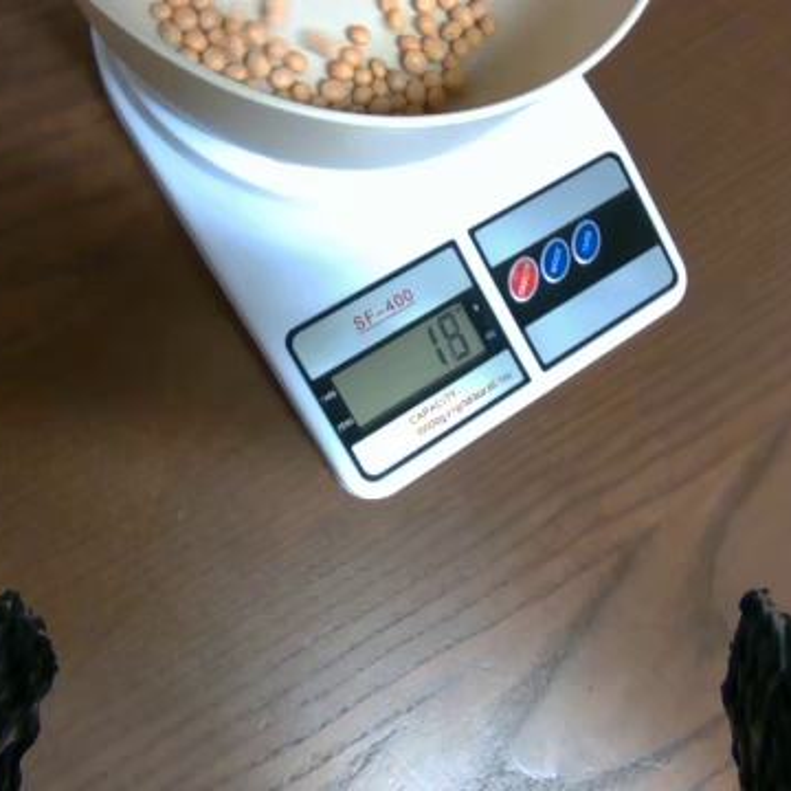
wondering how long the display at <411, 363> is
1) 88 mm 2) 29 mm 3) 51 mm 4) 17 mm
3
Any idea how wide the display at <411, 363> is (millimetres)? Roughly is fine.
19 mm
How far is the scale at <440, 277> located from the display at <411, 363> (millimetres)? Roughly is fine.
30 mm
